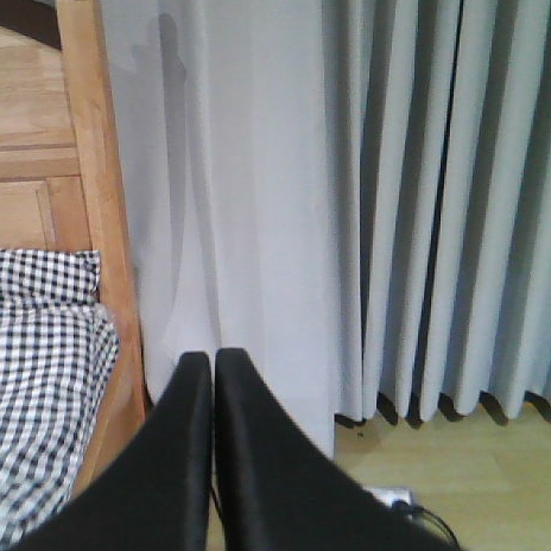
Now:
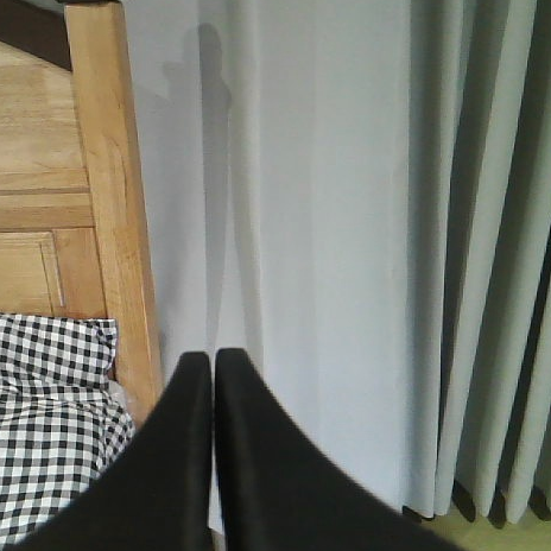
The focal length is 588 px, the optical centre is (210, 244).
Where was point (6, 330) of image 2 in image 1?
[11, 261]
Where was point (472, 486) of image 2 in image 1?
[393, 396]
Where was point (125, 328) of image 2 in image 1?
[106, 258]
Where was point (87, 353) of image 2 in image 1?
[76, 278]
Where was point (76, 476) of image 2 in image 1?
[76, 351]
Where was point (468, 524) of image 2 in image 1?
[391, 427]
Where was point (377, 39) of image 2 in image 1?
[298, 26]
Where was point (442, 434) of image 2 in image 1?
[365, 349]
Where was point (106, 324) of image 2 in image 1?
[91, 255]
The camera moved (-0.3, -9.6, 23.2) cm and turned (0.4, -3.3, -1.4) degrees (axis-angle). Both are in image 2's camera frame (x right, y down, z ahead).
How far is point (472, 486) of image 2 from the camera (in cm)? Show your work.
Same point in image 1: (393, 396)
Lens distortion: small
With the camera's turn undone = (393, 396) rotated by (-0.4, 3.3, 1.4) degrees = (427, 408)
Shift in y = 408 − 486 = -78 px
Pixels from centre = 408 − 244 = 164 px
Depth = (focal length × move down − pixels from centre × move ahead) / shift = (588 × (-9.6) − 164 × 23.2) / (-78) = (-5644.8 − 3804.8) / (-78) = -9449.6 / (-78) = 121.1 cm
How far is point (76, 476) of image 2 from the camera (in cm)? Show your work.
Same point in image 1: (76, 351)
Lens distortion: small
With the camera's turn undone = (76, 351) rotated by (-0.4, 3.3, 1.4) degrees = (108, 351)
Shift in y = 351 − 476 = -125 px
Pixels from centre = 351 − 244 = 107 px
Depth = (focal length × move down − pixels from centre × move ahead) / shift = (588 × (-9.6) − 107 × 23.2) / (-125) = (-5644.8 − 2482.4) / (-125) = -8127.2 / (-125) = 65.0 cm
